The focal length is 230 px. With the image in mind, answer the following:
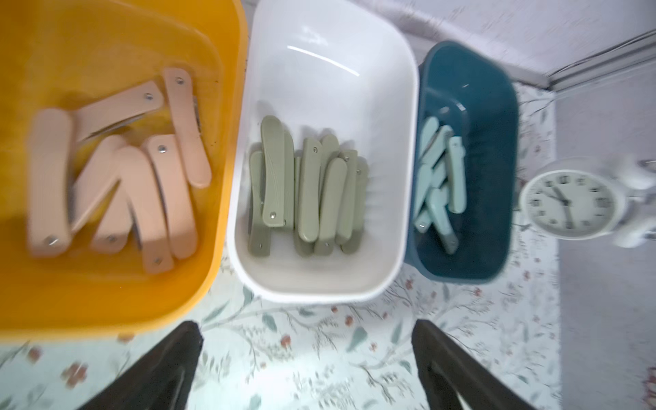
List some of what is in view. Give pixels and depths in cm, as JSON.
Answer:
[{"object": "yellow box", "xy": [106, 311], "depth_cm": 14.7}, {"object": "teal box", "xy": [472, 248], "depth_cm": 31.0}, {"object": "white box", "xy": [330, 70], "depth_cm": 24.4}]

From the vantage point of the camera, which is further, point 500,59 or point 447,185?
point 500,59

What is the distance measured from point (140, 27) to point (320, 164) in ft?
0.602

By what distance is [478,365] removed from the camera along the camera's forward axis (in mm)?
67

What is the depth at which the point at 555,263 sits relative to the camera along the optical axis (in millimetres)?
391

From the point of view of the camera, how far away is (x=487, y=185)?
310mm

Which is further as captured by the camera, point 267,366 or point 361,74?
point 361,74

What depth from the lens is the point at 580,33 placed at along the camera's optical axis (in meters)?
0.332

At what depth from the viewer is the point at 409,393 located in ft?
0.935

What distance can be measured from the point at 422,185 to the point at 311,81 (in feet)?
0.553

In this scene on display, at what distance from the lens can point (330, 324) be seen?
0.251 meters

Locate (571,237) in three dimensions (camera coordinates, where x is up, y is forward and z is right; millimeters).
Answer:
(-47, 341, 386)

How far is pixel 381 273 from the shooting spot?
0.231 meters

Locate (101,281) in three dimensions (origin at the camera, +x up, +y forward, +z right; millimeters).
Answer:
(-56, 174, -160)

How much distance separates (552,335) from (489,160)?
323 millimetres

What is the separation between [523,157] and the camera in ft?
1.199

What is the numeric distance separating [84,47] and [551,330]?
695 millimetres

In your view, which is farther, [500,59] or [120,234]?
[500,59]
